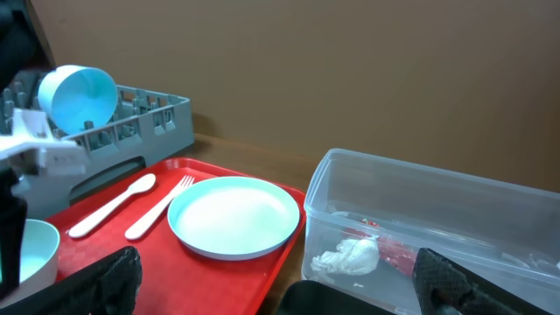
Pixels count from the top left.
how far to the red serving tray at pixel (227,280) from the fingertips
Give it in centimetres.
24.7 cm

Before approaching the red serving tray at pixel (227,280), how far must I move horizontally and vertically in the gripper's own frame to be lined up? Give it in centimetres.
Left: 5.7 cm, then down: 18.3 cm

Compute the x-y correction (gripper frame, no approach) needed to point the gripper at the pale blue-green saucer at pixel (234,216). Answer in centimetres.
Left: 6.5 cm, then down: 18.0 cm

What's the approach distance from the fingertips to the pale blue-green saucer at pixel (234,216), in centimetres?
26.8 cm

